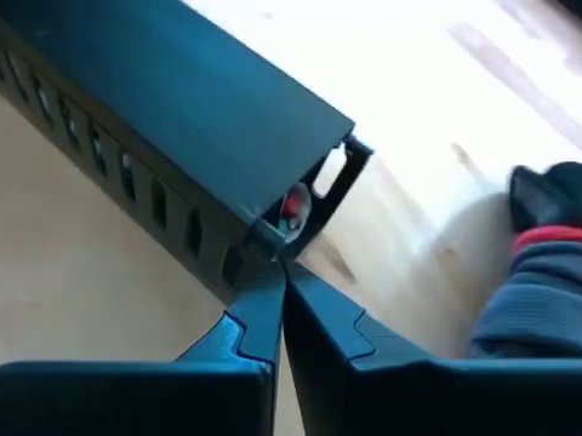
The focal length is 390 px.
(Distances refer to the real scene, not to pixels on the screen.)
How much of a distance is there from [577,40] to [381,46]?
0.153 metres

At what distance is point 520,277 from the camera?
0.124 m

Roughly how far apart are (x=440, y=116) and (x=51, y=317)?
18.6cm

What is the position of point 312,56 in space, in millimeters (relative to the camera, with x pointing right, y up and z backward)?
(10, 81, -197)

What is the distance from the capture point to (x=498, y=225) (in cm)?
17.3

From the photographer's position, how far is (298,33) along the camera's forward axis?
0.204m

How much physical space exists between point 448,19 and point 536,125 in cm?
8.4

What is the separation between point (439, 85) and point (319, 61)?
0.064m

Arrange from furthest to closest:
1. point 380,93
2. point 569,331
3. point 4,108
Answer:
point 380,93 → point 4,108 → point 569,331

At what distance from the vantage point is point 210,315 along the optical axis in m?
0.126

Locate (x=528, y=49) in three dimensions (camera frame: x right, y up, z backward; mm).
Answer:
(143, 103, -250)

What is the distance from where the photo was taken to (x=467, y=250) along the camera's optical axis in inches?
6.42

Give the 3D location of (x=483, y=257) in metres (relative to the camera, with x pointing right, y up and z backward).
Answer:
(0.076, -0.016, -0.164)

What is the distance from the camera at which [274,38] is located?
0.648 ft

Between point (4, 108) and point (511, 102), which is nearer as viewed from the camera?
point (4, 108)

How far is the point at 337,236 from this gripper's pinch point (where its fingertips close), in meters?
0.046

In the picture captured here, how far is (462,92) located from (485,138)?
3.0cm

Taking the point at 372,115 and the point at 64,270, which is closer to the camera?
the point at 64,270

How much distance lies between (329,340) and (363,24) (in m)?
0.203

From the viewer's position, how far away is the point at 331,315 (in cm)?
7.4

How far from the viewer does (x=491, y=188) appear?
0.182m

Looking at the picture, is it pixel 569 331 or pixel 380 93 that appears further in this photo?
pixel 380 93

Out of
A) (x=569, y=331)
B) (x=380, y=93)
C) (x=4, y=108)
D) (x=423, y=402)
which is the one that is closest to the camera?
(x=423, y=402)

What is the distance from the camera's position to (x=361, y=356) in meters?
0.060

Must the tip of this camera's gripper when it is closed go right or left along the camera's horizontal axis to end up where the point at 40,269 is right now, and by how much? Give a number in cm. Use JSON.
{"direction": "left", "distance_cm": 8.0}

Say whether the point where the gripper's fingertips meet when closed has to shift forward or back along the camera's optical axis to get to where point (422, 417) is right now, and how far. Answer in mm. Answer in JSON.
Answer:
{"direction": "back", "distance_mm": 72}

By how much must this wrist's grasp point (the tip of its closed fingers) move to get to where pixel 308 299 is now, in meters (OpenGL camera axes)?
(0.003, 0.002, 0.030)
